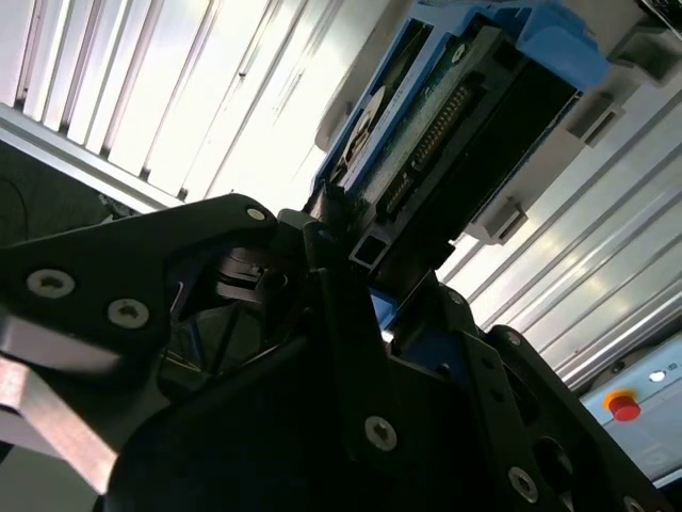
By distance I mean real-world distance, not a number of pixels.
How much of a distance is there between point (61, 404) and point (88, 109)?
400mm

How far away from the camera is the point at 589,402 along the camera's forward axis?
1.620 ft

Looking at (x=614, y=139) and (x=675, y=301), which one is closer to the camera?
(x=614, y=139)

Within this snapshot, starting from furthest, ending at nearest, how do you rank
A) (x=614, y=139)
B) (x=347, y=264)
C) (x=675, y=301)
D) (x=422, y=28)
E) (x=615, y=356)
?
(x=615, y=356)
(x=675, y=301)
(x=614, y=139)
(x=422, y=28)
(x=347, y=264)

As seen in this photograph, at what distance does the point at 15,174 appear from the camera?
1.31 m

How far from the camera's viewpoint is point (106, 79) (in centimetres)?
36.6

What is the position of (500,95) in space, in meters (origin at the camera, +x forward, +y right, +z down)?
(0.099, 0.038, -0.037)

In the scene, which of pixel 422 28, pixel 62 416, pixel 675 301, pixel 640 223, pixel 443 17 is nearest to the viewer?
pixel 62 416

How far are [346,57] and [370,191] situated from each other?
26.0 cm

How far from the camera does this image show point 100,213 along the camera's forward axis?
1.37m

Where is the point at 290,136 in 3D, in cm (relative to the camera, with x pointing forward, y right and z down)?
(38.5, -4.4, -10.7)

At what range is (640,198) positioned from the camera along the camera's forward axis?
1.312 feet

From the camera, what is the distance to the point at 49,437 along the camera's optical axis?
0.07 m

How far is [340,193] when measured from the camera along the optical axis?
154 mm

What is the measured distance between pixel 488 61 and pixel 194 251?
0.08 m

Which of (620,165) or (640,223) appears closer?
(620,165)

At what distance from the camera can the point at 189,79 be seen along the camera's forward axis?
36.3 cm

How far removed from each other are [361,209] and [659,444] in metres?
0.63

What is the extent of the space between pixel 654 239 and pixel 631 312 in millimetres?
94

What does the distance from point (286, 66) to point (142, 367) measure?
33.9 centimetres

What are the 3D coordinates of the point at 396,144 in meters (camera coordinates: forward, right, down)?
(0.129, 0.018, -0.033)

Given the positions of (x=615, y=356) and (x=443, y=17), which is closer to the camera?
(x=443, y=17)

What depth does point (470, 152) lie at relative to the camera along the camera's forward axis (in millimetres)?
105
